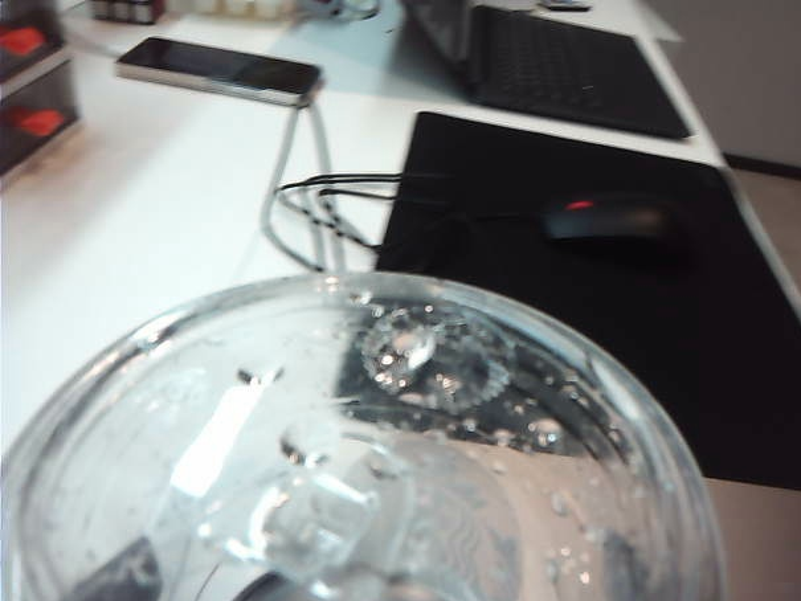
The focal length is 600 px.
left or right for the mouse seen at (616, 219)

right

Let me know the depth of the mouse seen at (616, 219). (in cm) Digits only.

40.3

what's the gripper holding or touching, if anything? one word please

cup

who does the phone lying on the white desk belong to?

i can't tell who owns the phone from a photo.

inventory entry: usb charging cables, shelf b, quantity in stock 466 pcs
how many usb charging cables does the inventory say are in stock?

the inventory lists 466 pcs in stock.

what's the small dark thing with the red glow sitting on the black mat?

it's a computer mouse.

